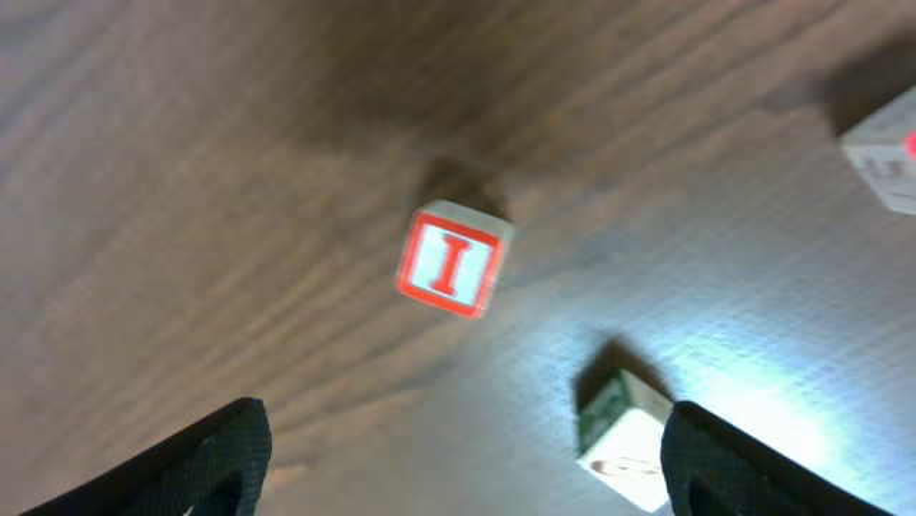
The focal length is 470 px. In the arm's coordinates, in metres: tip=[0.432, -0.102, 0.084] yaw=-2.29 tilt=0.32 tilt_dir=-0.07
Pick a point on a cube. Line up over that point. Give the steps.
Cube: pixel (455, 245)
Spot straight below the gripper: (505, 297)
Error right in the image ≈ -0.013 m
Error up in the image ≈ 0.026 m
Image right, in the arm's axes = (cos(yaw), sin(yaw)) = (cos(-2.29), sin(-2.29)) = (-0.659, -0.752)
Image up, in the arm's axes = (-sin(yaw), cos(yaw)) = (0.752, -0.659)
Move = error right × image right + error up × image up = -0.013 × (-0.659, -0.752) + 0.026 × (0.752, -0.659) = (0.028, -0.007) m
Target = tip + move = (0.432, -0.102) + (0.028, -0.007) = (0.460, -0.109) m
Length of the move = √(0.028² + (-0.007)²) = 0.029 m
Lined up to begin with (within 0.02 m)? 0.029 ≥ 0.02, so no
